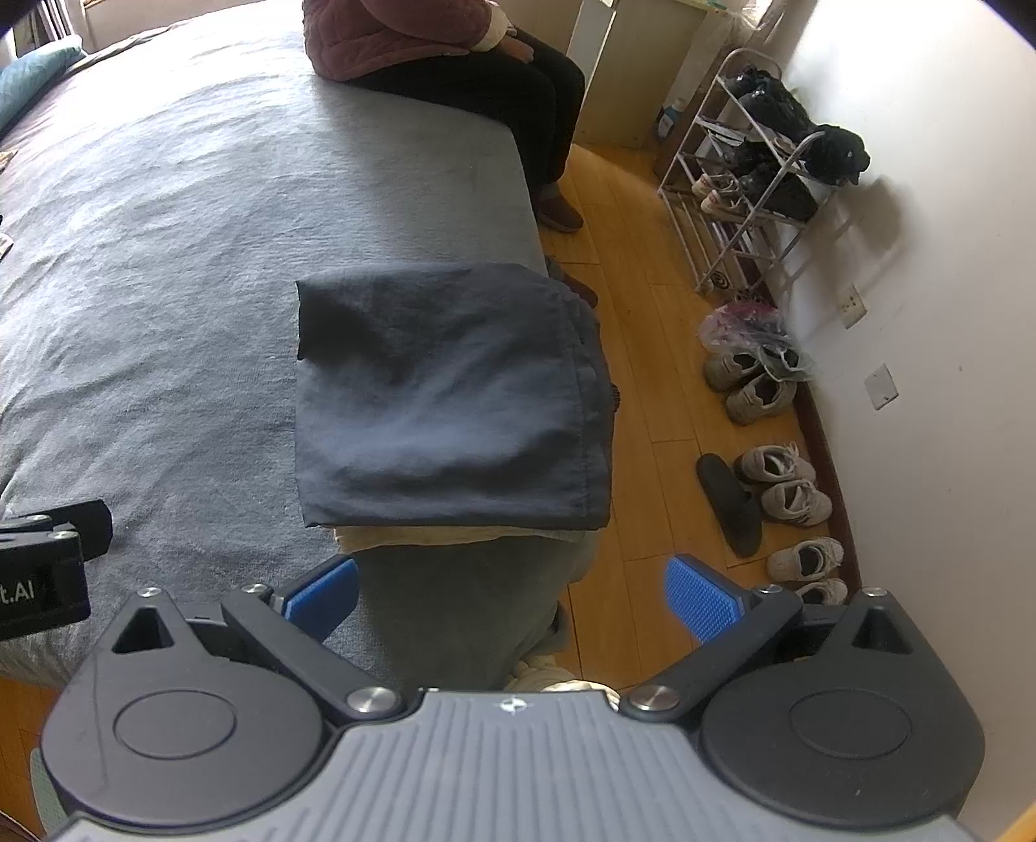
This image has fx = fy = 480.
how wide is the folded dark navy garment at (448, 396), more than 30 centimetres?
No.
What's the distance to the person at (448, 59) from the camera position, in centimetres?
About 61 centimetres.
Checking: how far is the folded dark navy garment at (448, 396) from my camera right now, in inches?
About 15 inches.
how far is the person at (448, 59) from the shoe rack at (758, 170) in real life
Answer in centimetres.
About 77 centimetres.
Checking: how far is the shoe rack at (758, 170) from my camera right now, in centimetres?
About 92 centimetres.
